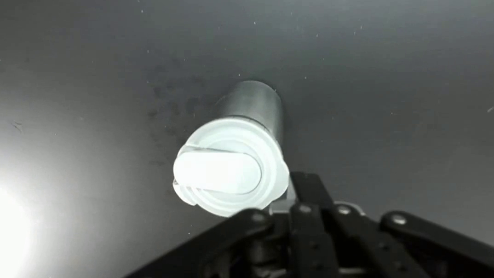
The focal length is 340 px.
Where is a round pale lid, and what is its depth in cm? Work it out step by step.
Position in the image: (231, 173)
Endpoints: (175, 178), (281, 154)
Apparent size = sqrt((281 - 175)^2 + (178 - 154)^2) = 109 px
True size ≈ 8.9 cm
Distance from the camera = focal length * true size / apparent size = 340 * 8.9 / 109 = 27.8 cm
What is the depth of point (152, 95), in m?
0.510
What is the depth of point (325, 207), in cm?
13.2
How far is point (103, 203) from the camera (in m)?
0.583
